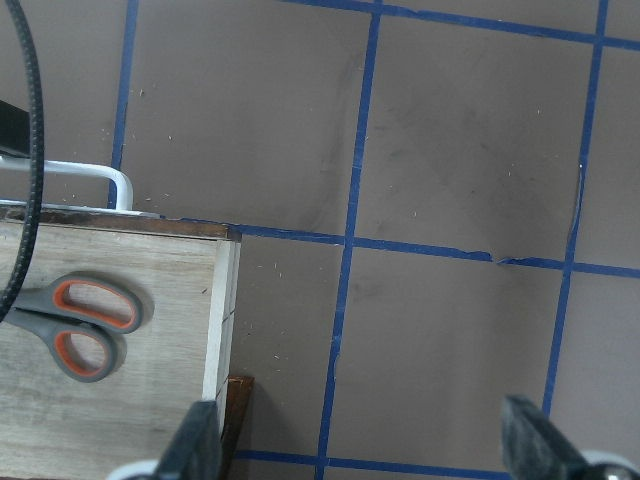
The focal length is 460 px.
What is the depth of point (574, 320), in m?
0.501
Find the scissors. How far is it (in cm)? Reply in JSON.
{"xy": [45, 310], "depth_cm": 35.0}
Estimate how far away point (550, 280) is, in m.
0.497
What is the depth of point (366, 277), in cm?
48.8
